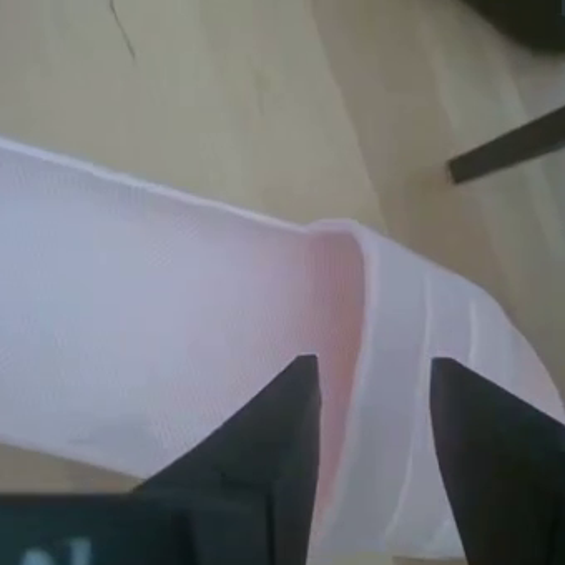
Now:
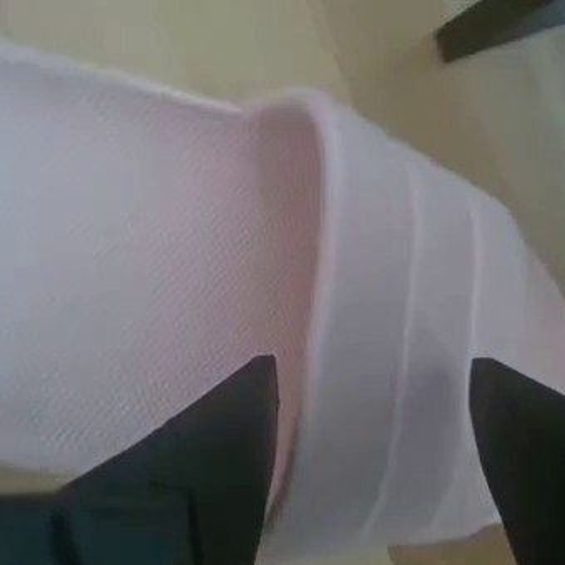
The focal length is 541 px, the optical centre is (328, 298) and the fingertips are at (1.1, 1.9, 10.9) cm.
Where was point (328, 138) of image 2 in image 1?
[370, 262]
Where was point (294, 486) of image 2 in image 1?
[336, 496]
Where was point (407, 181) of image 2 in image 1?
[424, 286]
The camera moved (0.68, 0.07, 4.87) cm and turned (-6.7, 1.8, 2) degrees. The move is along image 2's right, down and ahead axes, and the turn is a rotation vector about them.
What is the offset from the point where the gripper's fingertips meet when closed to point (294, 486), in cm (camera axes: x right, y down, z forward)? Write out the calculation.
In image 1: (336, 496)
Lens distortion: small
Corrected for the turn = (336, 496) rotated by (6.7, -1.8, -2) degrees = (325, 427)
Shift in y = 427 − 486 = -59 px
Pixels from centre = 427 − 298 = 129 px
Depth = (focal length × move down − pixels from centre × move ahead) / shift = (541 × 0.07 − 129 × 4.87) / (-59) = (37.87 − 628.23) / (-59) = -590.36 / (-59) = 10.0 cm
Right of the camera = (x − centre x) × depth / focal length = (294 − 328) × 10.0 / 541 = -0.6 cm
Down from the camera = (y − centre y) × depth / focal length = (486 − 298) × 10.0 / 541 = 3.5 cm
Offset = (right, down, depth) − fingertips = (-0.6, 3.5, 10.0) − (1.1, 1.9, 10.9) = (-1.7, 1.6, -0.9) cm
Would closing now pinch that exact spot? maybe
